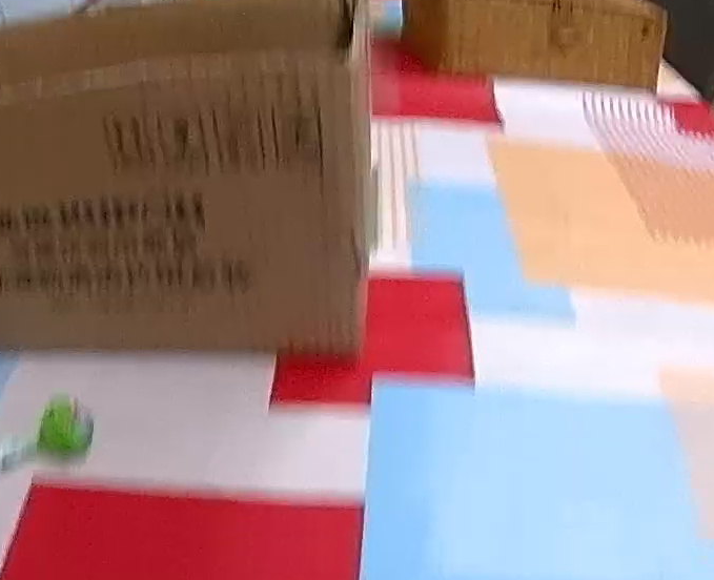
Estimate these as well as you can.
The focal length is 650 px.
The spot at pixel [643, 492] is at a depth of 26.0 centimeters.
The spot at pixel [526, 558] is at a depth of 23.5 centimeters.
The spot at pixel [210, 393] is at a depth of 30.1 centimeters.
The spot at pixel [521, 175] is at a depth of 46.6 centimeters.
